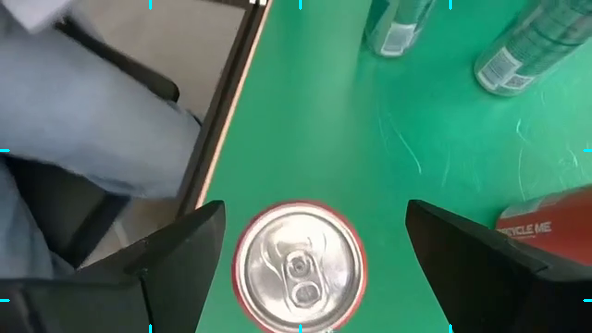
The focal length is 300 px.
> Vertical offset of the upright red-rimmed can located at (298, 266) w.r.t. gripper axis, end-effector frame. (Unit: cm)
3.0 centimeters down.
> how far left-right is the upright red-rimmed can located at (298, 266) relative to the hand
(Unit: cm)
0.9 centimeters to the left.
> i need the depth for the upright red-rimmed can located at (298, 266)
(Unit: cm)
12.7 centimeters.
